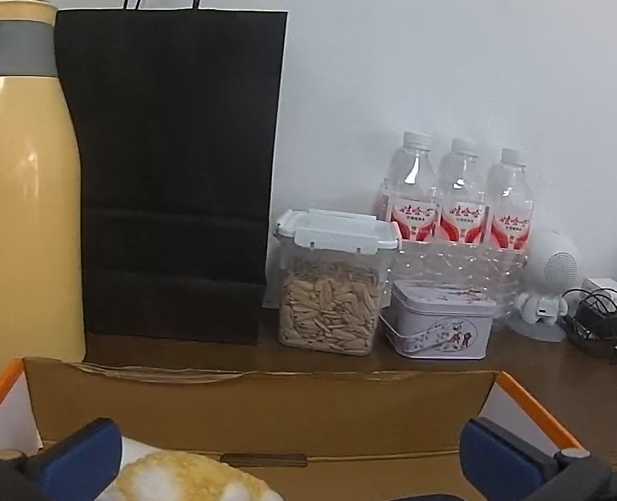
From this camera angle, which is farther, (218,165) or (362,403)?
(218,165)

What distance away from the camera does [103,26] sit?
0.464m

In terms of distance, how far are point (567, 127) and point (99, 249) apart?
59.3cm

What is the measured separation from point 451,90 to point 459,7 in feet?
0.355

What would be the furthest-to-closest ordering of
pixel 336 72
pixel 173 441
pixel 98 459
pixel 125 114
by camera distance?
pixel 336 72 > pixel 125 114 > pixel 173 441 > pixel 98 459

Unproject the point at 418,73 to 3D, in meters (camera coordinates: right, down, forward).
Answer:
(0.131, -0.213, 0.604)

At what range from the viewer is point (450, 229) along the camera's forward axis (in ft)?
1.974

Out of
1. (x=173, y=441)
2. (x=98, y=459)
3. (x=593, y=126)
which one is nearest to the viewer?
(x=98, y=459)

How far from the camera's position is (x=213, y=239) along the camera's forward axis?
51.0cm

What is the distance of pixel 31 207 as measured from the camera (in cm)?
36.4

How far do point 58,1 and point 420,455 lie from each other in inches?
23.96

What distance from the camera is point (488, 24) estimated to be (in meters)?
0.597

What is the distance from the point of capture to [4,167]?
13.53 inches

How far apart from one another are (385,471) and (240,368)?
0.619ft

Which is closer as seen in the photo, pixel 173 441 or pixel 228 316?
pixel 173 441

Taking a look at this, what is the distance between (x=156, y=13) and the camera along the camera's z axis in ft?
1.526

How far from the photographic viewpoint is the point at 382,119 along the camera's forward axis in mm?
613

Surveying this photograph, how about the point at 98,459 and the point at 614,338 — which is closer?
the point at 98,459

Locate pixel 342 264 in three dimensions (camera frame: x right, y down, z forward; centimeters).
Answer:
(3.3, 1.3, 51.2)

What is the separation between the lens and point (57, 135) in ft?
1.244

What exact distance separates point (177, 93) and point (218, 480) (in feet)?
1.264

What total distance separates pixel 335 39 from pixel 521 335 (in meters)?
0.431

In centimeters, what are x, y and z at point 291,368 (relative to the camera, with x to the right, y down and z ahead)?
(-1.6, 11.1, 49.5)
